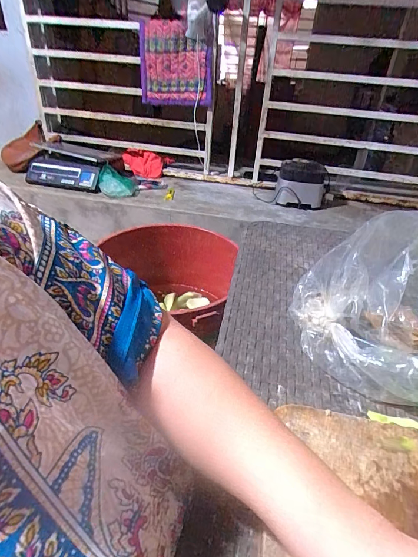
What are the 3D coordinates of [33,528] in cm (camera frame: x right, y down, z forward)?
(-8.5, 12.0, 16.2)

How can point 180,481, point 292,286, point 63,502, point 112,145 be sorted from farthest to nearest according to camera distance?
point 112,145, point 292,286, point 180,481, point 63,502

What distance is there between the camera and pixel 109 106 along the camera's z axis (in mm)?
1585

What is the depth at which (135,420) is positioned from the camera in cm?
23.2

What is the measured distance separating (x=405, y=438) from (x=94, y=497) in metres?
0.279

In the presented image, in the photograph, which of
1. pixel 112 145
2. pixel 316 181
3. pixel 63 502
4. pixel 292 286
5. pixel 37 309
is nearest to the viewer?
pixel 63 502

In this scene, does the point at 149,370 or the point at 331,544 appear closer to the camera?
the point at 331,544

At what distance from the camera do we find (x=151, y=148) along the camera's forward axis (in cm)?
165.5

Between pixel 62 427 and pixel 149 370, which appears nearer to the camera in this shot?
pixel 62 427

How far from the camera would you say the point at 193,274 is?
1.185 m

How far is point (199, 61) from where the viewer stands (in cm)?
131.9

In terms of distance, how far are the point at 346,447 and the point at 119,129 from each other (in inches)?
67.01

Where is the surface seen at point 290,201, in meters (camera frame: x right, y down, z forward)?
(0.369, -0.348, 1.522)

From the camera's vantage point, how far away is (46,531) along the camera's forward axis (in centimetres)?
16.5

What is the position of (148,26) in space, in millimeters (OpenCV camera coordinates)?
(-233, -966, 1288)

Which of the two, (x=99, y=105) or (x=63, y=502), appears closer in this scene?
(x=63, y=502)

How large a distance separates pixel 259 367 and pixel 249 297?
135 mm

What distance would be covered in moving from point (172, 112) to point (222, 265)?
855mm

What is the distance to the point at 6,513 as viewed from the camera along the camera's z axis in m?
0.157

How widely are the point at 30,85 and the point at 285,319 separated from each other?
169.6cm

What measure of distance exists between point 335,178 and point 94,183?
3.863 feet

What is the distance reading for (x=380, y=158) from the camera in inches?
62.93

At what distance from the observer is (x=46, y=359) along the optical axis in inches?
7.89
